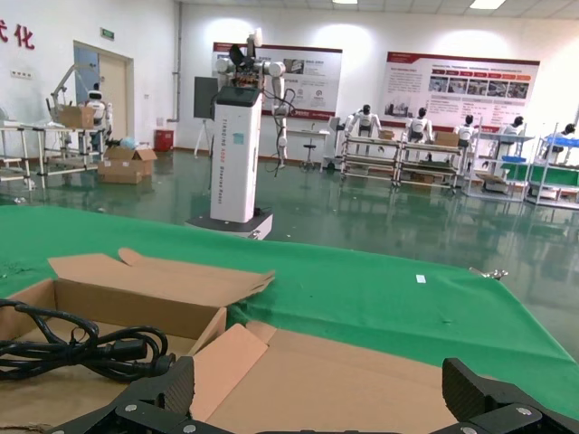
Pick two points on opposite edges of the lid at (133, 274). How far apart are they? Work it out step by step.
Real size ≈ 30.7 cm
Opposite edges: (48, 262), (255, 293)
Size in the image = sqrt((255 - 48)^2 + (293 - 262)^2) = 209 px
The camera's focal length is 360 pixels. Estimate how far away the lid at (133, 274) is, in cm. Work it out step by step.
Depth = focal length * real size / size in the image = 360 * 30.7 / 209 = 52.9 cm
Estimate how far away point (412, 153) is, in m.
5.995
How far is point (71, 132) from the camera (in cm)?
494.9
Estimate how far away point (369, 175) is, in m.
6.223
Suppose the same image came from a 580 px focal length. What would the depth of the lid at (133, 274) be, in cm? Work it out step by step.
Depth = focal length * real size / size in the image = 580 * 30.7 / 209 = 85.2 cm
